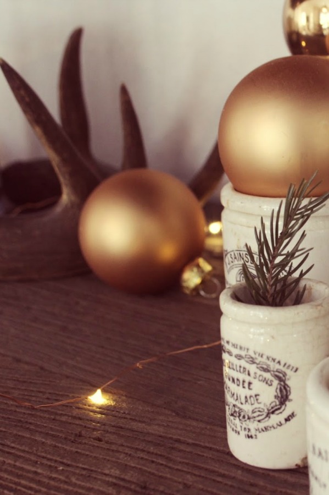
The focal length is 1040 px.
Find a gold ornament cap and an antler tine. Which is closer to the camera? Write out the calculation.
Gold ornament cap: pixel (199, 279), depth: about 66.1 cm
Antler tine: pixel (77, 103), depth: about 78.1 cm
Comparison: 66.1 < 78.1
Closer: gold ornament cap
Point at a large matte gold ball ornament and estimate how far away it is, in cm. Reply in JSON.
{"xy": [141, 230], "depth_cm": 64.6}
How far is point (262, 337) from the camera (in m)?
0.470
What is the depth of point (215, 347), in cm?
59.5
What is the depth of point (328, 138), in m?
0.541
